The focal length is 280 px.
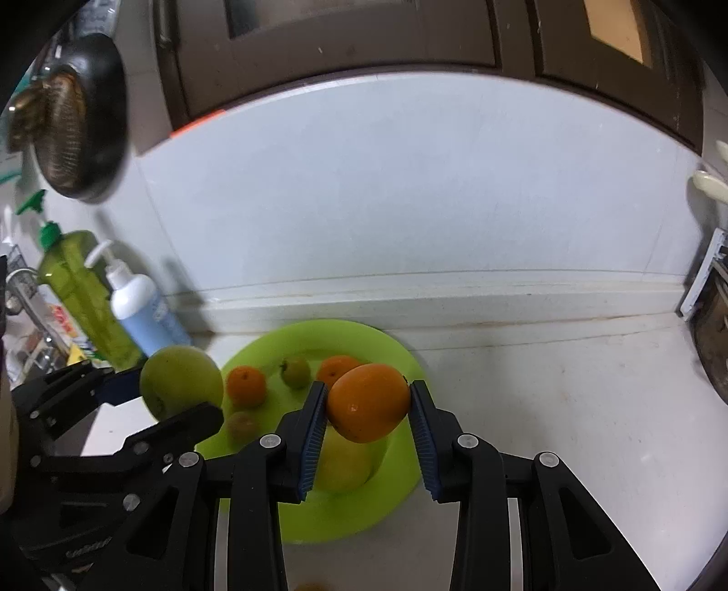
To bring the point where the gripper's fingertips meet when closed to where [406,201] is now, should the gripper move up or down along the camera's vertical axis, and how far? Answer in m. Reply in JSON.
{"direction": "up", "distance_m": 0.132}

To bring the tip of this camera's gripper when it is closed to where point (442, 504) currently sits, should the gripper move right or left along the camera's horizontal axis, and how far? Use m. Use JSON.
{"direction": "right", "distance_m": 0.055}

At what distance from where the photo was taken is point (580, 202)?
0.647 feet

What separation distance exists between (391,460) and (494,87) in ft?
0.97

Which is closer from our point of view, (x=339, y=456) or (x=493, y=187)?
(x=339, y=456)

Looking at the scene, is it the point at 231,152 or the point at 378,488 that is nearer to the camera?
the point at 378,488

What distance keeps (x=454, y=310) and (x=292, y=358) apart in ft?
0.56

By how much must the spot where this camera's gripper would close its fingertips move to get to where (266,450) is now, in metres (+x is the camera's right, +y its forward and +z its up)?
(-0.031, -0.057, -0.004)

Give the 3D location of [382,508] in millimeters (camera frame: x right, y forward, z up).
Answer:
(10, 160, -136)

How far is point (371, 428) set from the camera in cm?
10.2

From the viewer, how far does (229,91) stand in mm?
202

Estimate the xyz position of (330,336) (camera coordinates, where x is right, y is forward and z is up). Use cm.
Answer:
(-3.9, 29.0, -2.4)

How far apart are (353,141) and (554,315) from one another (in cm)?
28.1

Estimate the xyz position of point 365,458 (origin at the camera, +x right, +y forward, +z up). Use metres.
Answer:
(-0.002, 0.174, -0.099)

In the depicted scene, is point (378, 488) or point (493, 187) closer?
point (378, 488)

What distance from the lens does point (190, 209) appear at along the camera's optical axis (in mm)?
234

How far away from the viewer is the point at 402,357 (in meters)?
0.25

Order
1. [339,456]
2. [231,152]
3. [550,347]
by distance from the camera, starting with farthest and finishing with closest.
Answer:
1. [550,347]
2. [231,152]
3. [339,456]

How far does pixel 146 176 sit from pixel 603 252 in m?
0.51

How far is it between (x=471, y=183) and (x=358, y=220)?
0.10 meters

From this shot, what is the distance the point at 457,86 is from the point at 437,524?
0.33 metres

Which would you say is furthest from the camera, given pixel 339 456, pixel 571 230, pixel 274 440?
pixel 571 230

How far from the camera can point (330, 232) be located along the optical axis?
25.0 cm

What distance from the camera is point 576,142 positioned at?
0.16 meters

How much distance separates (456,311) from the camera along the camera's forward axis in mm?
285

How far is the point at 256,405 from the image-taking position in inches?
9.41

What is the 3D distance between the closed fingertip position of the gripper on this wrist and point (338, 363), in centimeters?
10.6
